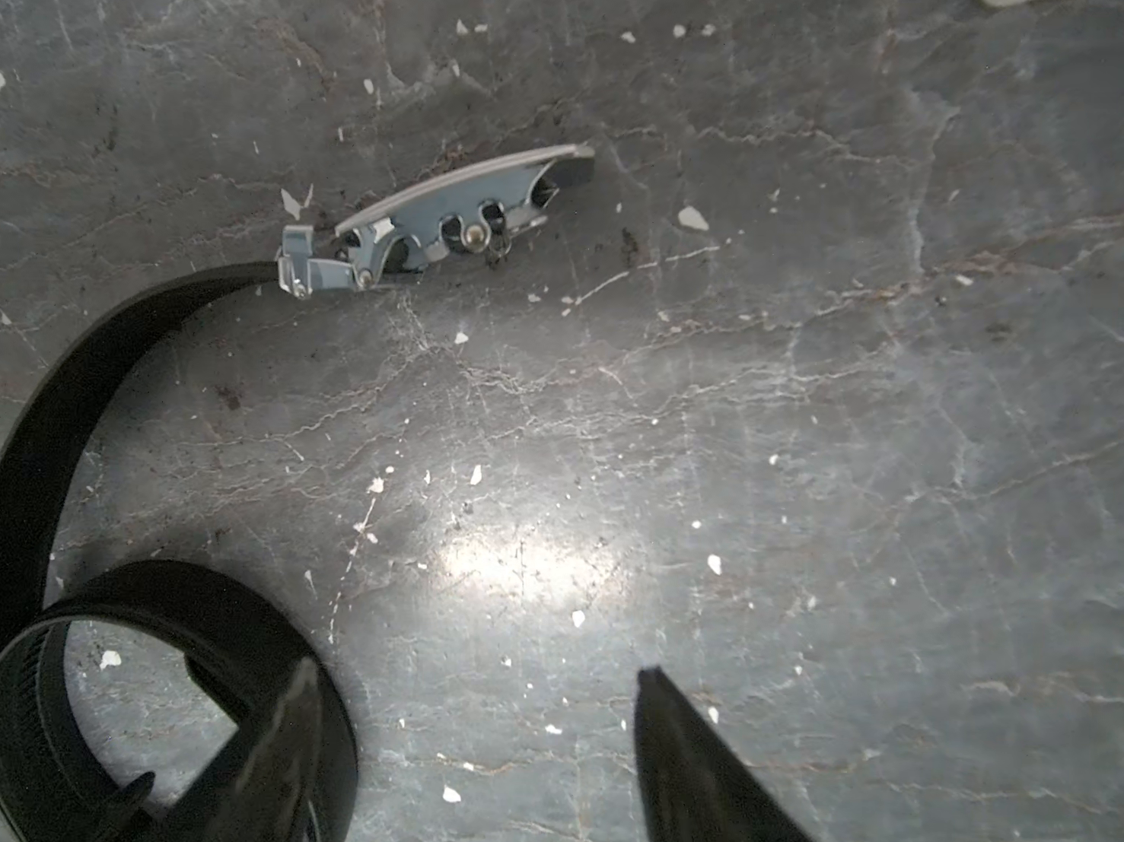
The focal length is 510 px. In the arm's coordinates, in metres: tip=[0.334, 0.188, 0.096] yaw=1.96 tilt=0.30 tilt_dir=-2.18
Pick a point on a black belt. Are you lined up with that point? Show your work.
Black belt: pixel (55, 792)
Going straight down, the gripper lands at: (534, 500)
Gap right in the image ≈ -0.209 m
Gap up in the image ≈ -0.140 m
Image right, in the arm's axes = (cos(yaw), sin(yaw)) = (cos(1.96), sin(1.96)) = (-0.379, 0.925)
Image up, in the arm's axes = (-sin(yaw), cos(yaw)) = (-0.925, -0.379)
Move = gap right × image right + gap up × image up = -0.209 × (-0.379, 0.925) + (-0.140) × (-0.925, -0.379) = (0.209, -0.140) m
Target = tip + move = (0.334, 0.188) + (0.209, -0.140) = (0.543, 0.048) m
Length of the move = √(0.209² + (-0.140)²) = 0.252 m
Lined up (within 0.02 m)? 0.252 ≥ 0.02, so no
